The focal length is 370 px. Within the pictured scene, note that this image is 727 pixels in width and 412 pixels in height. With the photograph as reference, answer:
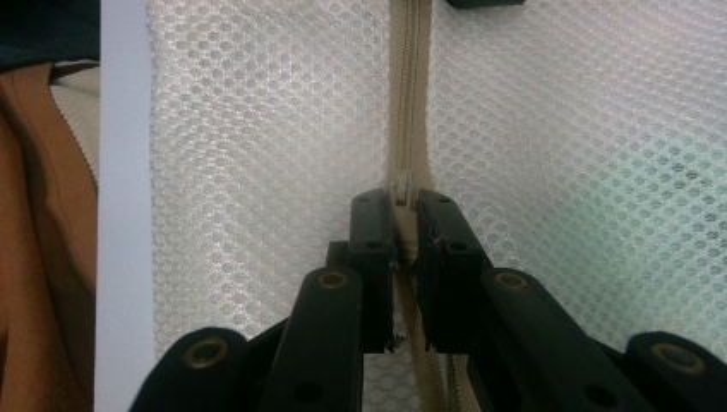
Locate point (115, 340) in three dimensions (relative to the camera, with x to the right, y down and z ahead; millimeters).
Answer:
(-72, 39, 108)

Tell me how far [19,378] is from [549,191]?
21.9 cm

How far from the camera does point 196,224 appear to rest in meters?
0.109

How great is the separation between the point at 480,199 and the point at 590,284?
4.3 centimetres

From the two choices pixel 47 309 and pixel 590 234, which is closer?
pixel 590 234

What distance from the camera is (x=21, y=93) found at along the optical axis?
181 millimetres

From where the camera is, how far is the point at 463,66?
4.67 inches

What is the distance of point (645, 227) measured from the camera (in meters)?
0.112

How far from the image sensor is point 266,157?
0.113m

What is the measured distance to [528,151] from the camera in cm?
11.7

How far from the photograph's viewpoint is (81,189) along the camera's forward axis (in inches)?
6.87

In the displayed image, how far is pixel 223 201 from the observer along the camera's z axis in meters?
0.110

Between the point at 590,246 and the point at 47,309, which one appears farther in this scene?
the point at 47,309

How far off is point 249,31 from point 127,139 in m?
0.051

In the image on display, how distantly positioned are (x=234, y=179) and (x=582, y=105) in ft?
0.364

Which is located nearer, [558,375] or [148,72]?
[558,375]

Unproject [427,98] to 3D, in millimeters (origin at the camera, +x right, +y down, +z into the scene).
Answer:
(18, -30, 103)

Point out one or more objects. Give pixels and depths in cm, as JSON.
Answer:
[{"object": "zip", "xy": [410, 103], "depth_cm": 10.3}]
